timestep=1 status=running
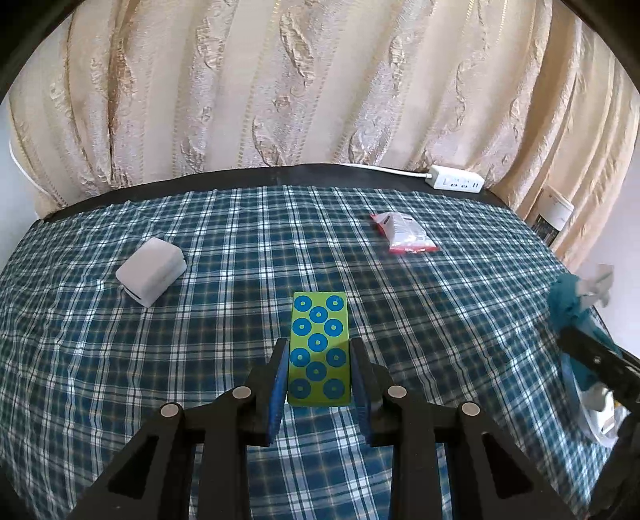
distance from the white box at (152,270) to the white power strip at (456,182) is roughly fifty-seven centimetres
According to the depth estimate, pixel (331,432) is fourteen centimetres from the camera.
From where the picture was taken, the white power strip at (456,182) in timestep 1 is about forty-six centimetres away.
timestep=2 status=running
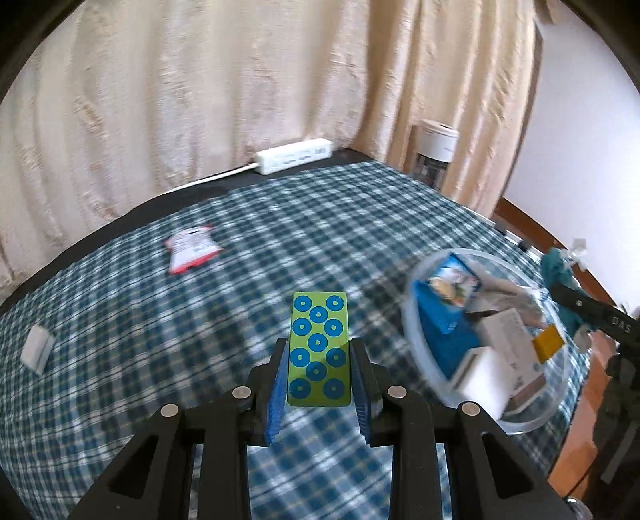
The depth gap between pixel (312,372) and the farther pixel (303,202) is twenty-seven centimetres.
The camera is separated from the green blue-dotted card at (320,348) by twelve centimetres.
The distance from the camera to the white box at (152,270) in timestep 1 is eighteen centimetres.
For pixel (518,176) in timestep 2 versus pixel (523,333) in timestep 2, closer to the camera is pixel (523,333) in timestep 2.
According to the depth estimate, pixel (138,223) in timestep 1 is twenty-six centimetres from the camera.
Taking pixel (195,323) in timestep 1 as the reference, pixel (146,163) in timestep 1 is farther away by twelve centimetres.
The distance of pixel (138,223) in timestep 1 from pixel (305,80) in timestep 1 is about thirty-two centimetres.
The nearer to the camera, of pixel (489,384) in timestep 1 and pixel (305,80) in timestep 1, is pixel (489,384) in timestep 1.
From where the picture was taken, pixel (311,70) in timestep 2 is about thirty-six centimetres away.
